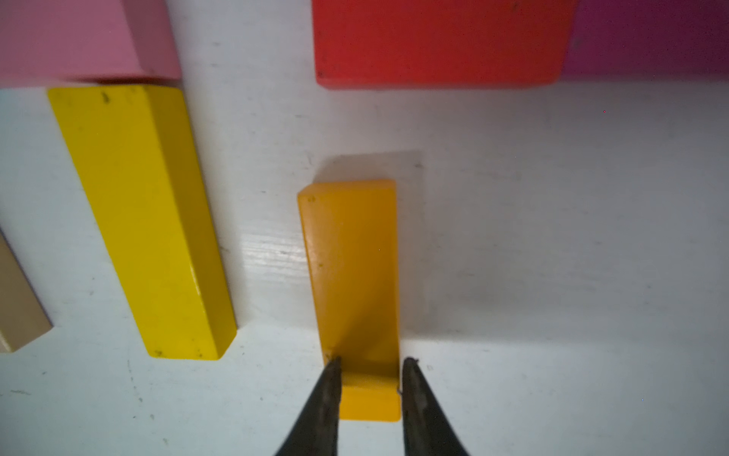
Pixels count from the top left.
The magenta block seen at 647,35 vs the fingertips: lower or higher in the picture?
higher
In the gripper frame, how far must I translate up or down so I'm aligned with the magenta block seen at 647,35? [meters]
up 0.098 m
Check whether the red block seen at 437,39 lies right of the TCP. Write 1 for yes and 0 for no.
1
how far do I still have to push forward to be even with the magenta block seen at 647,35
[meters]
0.007 m
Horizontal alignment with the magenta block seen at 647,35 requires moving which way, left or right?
right
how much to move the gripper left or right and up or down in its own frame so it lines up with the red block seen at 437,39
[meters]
right 0.017 m, then up 0.098 m
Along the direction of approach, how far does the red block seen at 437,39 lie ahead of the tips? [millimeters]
9 mm
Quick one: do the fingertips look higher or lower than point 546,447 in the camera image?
higher
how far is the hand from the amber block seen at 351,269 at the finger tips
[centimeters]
4.2 cm
